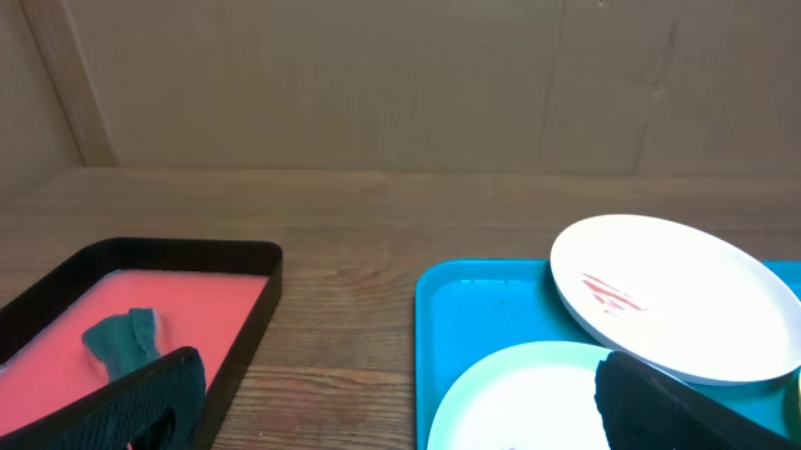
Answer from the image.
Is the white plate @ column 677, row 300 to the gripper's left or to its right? Easy: right.
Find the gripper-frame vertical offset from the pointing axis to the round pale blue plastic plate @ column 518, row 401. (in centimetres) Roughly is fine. The up/down move of the end effector in its own frame that lines it up with the round pale blue plastic plate @ column 518, row 401 is 15 centimetres down.
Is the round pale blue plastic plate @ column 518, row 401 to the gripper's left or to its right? Easy: right.
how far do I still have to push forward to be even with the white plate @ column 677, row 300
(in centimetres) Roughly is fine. 21 centimetres from the fingertips.
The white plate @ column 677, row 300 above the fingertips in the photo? Yes.
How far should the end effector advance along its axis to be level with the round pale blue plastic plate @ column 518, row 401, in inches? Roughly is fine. The round pale blue plastic plate @ column 518, row 401 is 5 inches ahead.
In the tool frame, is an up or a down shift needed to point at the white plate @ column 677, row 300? In the gripper's own frame, the vertical direction toward the white plate @ column 677, row 300 is down.
